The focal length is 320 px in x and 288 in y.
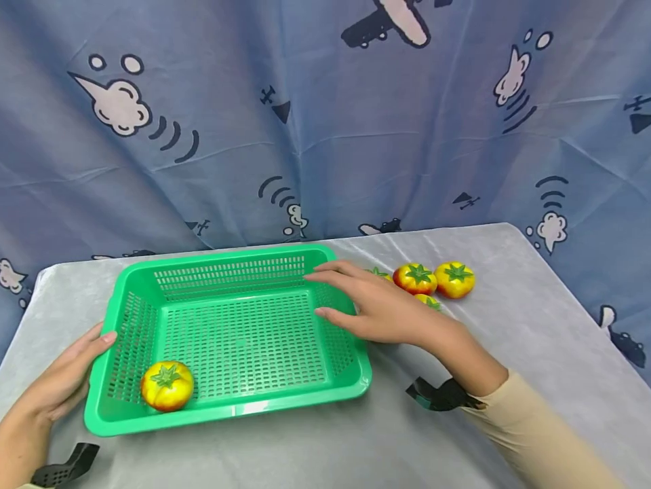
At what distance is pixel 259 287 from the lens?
1.947 feet

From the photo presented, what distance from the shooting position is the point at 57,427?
0.429 m

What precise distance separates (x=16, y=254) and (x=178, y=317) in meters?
0.347

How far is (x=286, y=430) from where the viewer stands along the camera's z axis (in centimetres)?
45.2

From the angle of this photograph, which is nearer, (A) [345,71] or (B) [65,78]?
(B) [65,78]

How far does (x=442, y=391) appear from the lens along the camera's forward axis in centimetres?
37.1

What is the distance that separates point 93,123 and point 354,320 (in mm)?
448

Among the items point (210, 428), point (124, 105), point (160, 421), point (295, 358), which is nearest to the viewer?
point (160, 421)

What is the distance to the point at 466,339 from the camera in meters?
0.347

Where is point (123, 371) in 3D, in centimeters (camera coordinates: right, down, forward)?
(-27.6, 19.3, 42.2)

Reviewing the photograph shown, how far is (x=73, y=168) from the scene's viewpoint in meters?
0.464

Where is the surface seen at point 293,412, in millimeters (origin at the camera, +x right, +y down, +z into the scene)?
(-45, 265, 458)

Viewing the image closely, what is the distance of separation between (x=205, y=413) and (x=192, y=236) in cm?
36.8

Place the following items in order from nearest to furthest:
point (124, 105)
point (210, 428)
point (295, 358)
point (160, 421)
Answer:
point (160, 421)
point (124, 105)
point (210, 428)
point (295, 358)

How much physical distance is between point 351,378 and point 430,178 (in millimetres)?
413

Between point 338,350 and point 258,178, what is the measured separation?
0.347 metres

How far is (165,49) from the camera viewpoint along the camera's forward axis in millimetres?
382

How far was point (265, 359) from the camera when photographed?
1.696ft

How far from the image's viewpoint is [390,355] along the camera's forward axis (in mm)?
534

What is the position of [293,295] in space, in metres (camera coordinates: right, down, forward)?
(-0.060, 0.105, 0.598)

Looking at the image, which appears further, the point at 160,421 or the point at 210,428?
the point at 210,428

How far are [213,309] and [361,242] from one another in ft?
1.119

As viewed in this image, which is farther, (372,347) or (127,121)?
(372,347)
